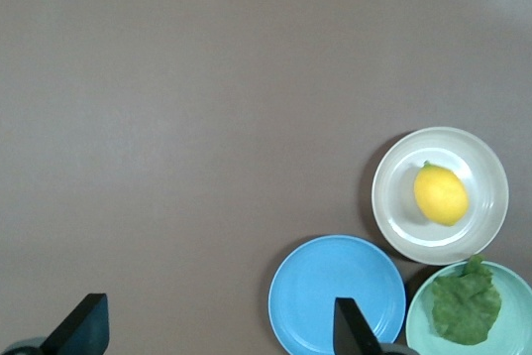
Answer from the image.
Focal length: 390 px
To get the lemon centred in the shot as soon as possible, should the camera turn right or left?
right
If this photo were cut into a left photo and a right photo, which one, left or right, would the lettuce mostly be missing from?
left
